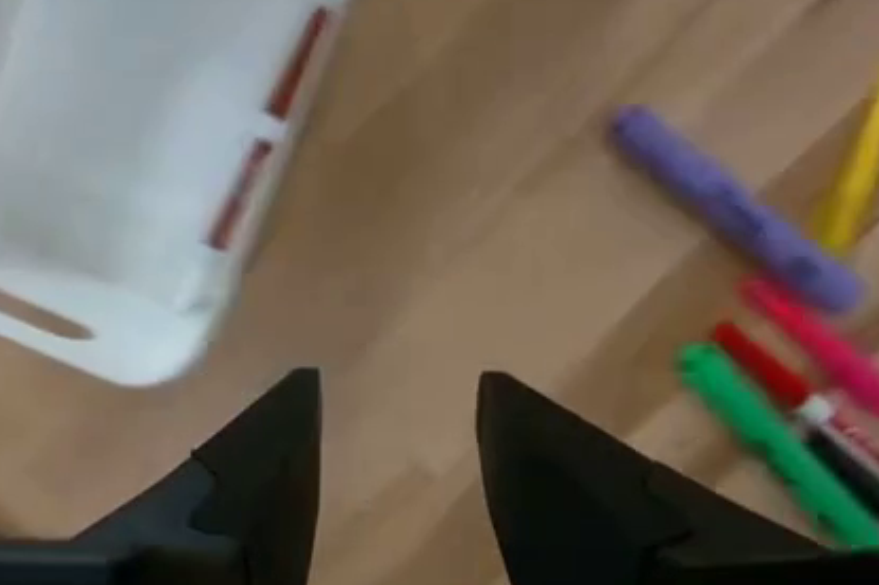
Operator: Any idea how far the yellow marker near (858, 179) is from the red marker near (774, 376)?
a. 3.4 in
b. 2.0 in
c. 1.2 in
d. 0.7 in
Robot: a. 3.4 in
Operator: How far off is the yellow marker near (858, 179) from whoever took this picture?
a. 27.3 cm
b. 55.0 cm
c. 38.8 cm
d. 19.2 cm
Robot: a. 27.3 cm
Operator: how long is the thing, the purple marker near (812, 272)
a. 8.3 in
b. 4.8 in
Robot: b. 4.8 in
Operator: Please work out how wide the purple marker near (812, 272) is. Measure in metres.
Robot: 0.019 m
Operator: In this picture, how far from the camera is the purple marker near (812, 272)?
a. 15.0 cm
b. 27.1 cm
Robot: b. 27.1 cm
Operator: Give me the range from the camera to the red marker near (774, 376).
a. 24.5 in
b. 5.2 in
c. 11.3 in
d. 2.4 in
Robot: c. 11.3 in
